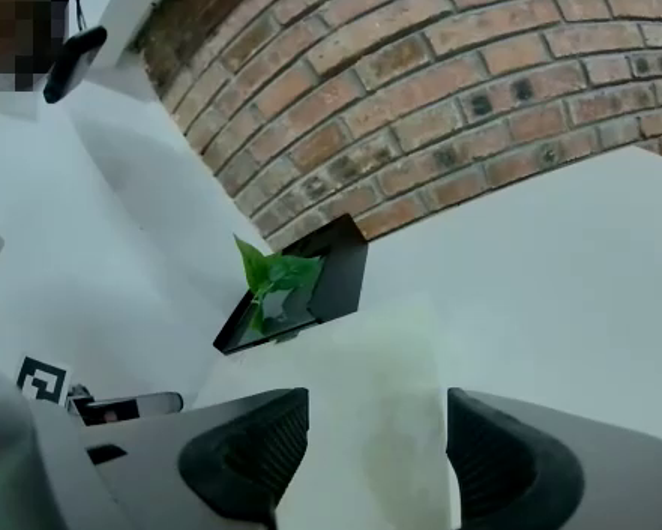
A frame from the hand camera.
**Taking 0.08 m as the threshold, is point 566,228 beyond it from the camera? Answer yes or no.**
Yes

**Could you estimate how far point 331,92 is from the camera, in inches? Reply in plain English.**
The camera is separated from point 331,92 by 13.5 in.

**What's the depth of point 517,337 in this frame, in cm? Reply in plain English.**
Measured from the camera, point 517,337 is 17.7 cm away.

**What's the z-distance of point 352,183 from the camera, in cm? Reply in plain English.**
Point 352,183 has a depth from the camera of 42.8 cm.

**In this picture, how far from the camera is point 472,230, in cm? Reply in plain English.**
The distance from the camera to point 472,230 is 32.2 cm.

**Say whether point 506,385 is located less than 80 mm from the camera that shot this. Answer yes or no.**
No

